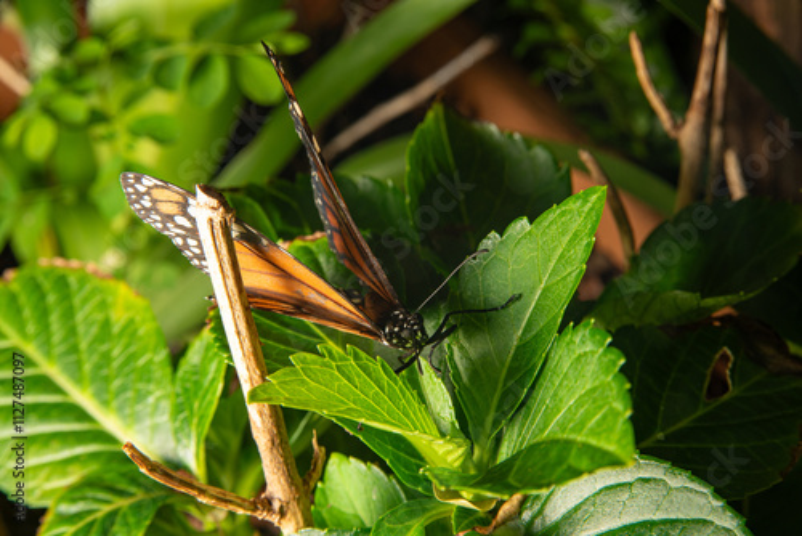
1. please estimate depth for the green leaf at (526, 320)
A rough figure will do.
~16cm
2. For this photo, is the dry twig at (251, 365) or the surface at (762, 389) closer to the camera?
The dry twig at (251, 365)
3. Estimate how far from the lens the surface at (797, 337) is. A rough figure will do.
~21cm
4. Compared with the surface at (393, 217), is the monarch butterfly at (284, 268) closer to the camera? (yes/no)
Yes
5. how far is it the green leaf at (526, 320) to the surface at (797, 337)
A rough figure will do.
~8cm
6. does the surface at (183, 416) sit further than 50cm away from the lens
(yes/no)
No
